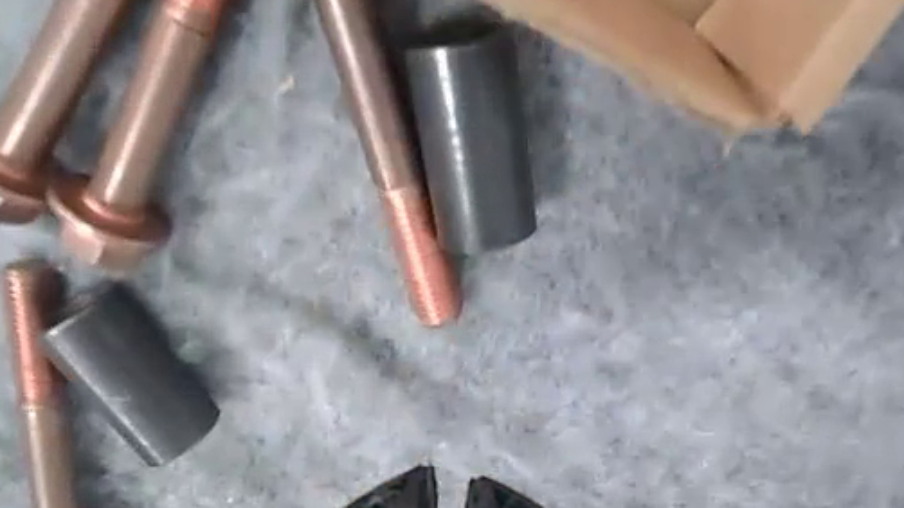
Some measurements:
<question>Report the longest visible dimension of the short dark metal sleeve at <108, 343>. Roughly is fine.</question>
<answer>The span of the short dark metal sleeve at <108, 343> along its longest direction is 37mm.</answer>
<question>How far is the cardboard box at <748, 31> from the short dark metal sleeve at <108, 343>? Roughly is fine.</question>
<answer>The real-world distance between the cardboard box at <748, 31> and the short dark metal sleeve at <108, 343> is approximately 128mm.</answer>
